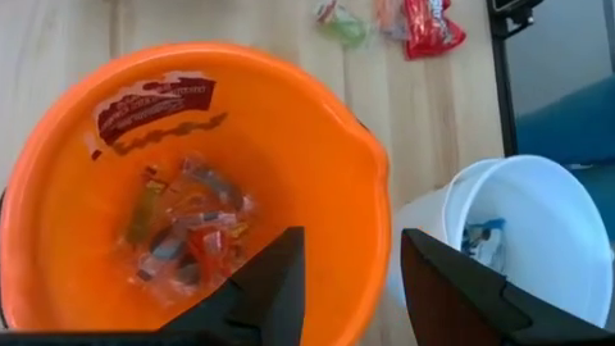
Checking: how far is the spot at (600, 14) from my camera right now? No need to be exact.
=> The camera is 79 inches from the spot at (600, 14).
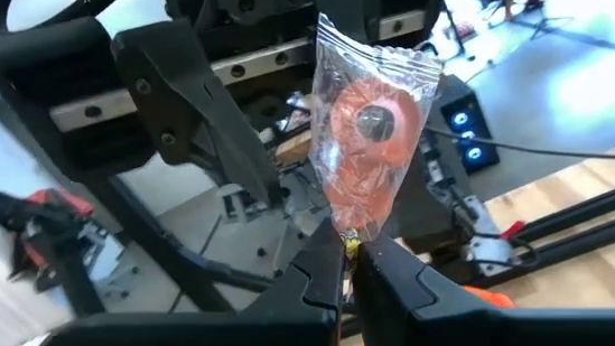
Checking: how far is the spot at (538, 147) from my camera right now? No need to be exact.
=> The camera is 82 inches from the spot at (538, 147).
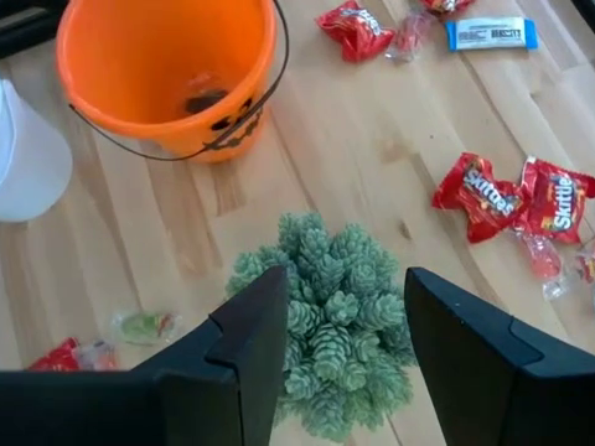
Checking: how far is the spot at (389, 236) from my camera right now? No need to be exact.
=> The camera is 15 inches from the spot at (389, 236).
